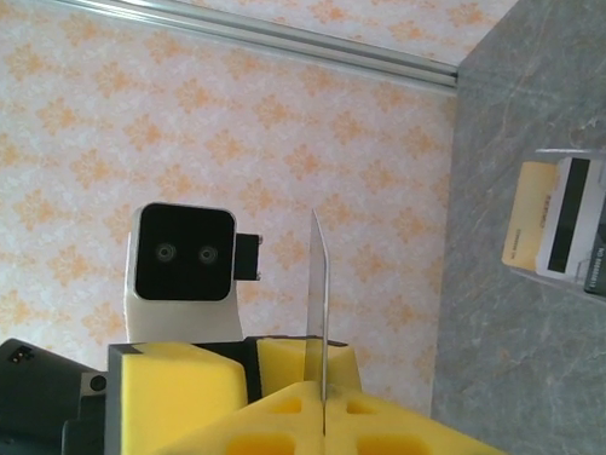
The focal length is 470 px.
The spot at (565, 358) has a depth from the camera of 39 centimeters.
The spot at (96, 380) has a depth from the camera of 19 centimeters.
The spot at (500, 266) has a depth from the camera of 52 centimeters.
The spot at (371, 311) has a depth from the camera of 73 centimeters.
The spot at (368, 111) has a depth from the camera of 78 centimeters.
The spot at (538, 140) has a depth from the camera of 48 centimeters.
